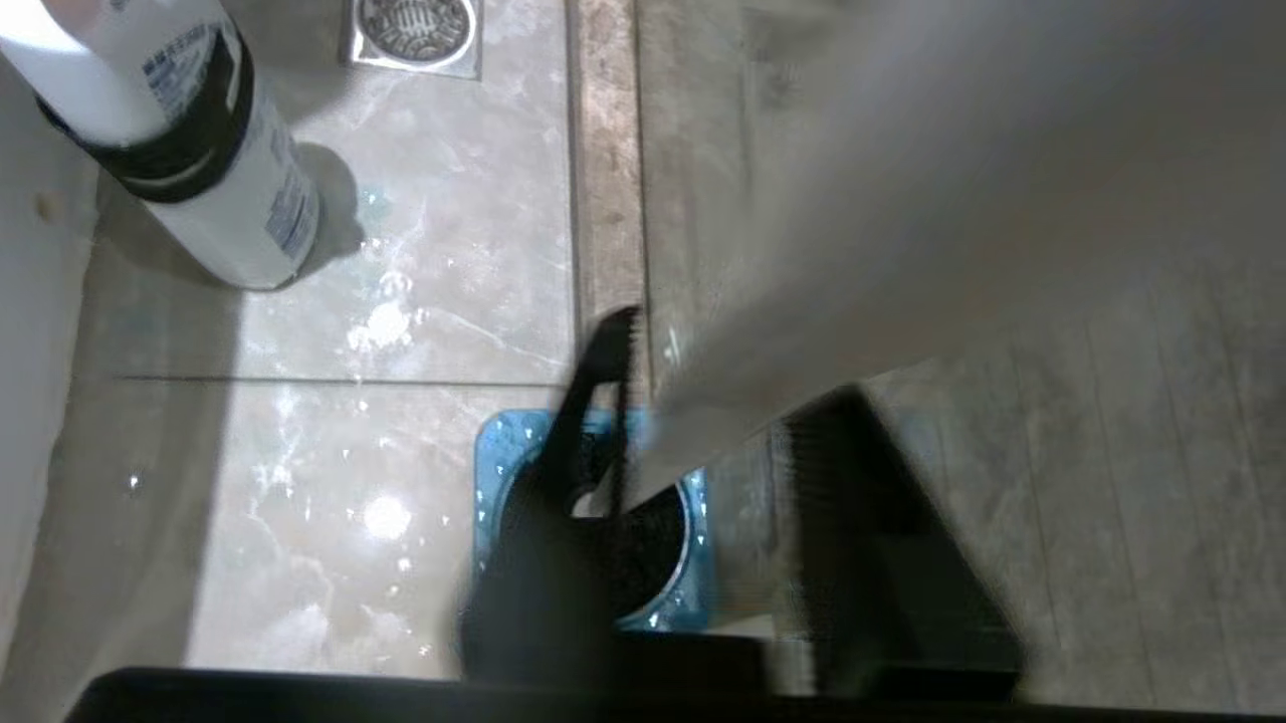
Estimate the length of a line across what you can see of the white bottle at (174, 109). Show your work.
True size ≈ 8.3 cm
Edge pixels: (113, 176), (242, 37)
Apparent size = √((242 - 113)² + (176 - 37)²) = 190 px
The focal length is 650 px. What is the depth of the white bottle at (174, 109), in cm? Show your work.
Distance from the camera = focal length × true size / apparent size = 650 × 8.3 / 190 = 28.4 cm
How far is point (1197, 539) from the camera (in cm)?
55.1
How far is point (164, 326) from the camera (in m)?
0.401
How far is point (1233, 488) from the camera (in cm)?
57.2
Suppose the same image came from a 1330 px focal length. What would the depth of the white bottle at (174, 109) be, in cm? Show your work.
Distance from the camera = focal length × true size / apparent size = 1330 × 8.3 / 190 = 58.1 cm
